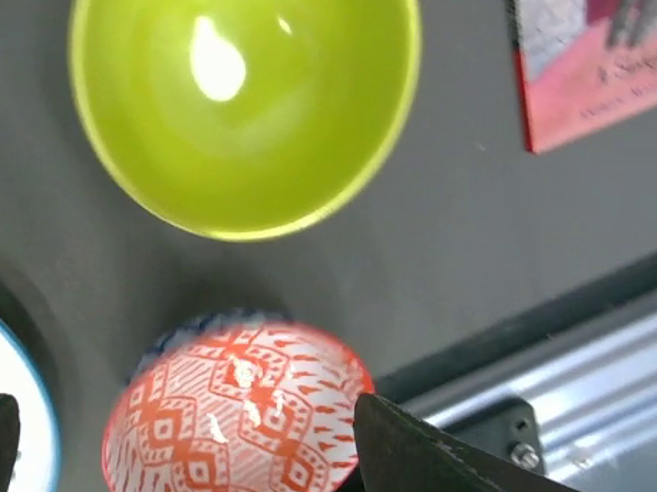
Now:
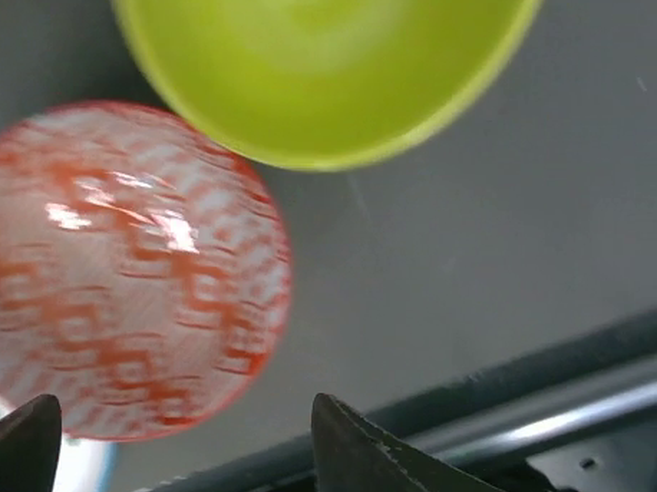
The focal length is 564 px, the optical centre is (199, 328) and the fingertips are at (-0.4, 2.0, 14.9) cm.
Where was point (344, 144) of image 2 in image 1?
[266, 218]
